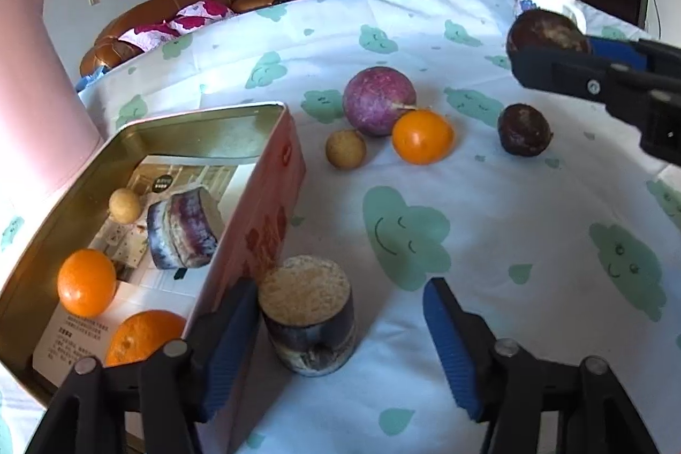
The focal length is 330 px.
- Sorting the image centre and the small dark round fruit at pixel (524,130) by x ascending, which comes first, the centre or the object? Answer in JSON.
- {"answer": "the centre"}
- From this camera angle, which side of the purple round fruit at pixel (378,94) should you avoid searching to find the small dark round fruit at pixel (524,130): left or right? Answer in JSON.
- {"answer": "left"}
